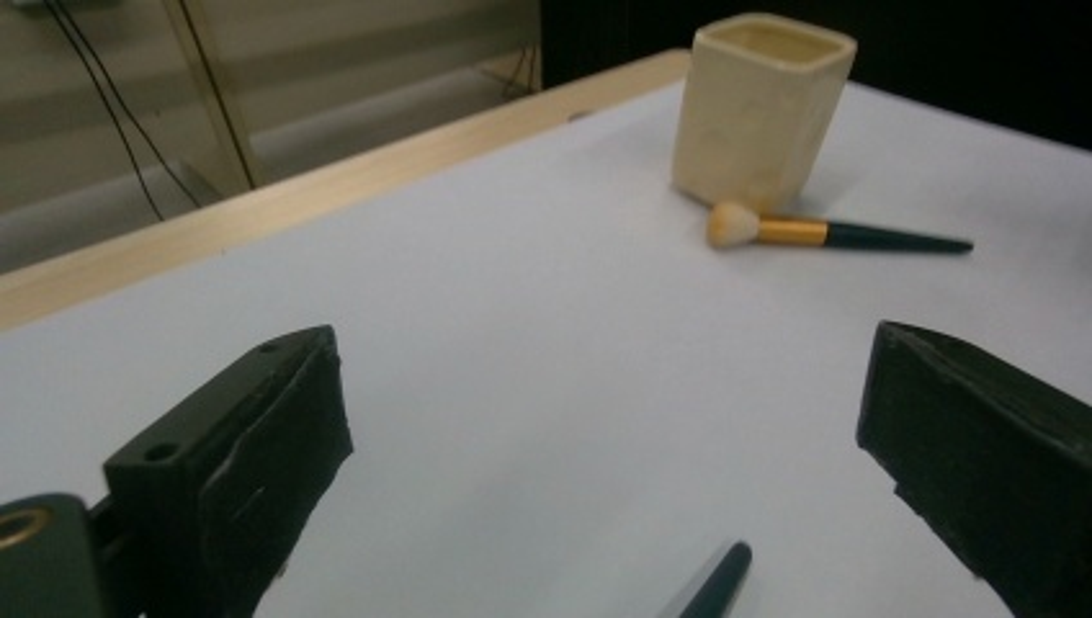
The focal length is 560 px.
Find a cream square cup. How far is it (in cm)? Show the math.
Pixel: (758, 109)
Endpoints: (684, 95), (824, 130)
Span in pixels = √((824 - 684)² + (130 - 95)²) = 144 px
Actual span ≈ 9.3 cm
Depth = focal length × actual span / span in pixels = 560 × 9.3 / 144 = 36.2 cm
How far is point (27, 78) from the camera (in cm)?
102.7
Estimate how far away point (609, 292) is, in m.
0.333
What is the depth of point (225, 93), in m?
1.279
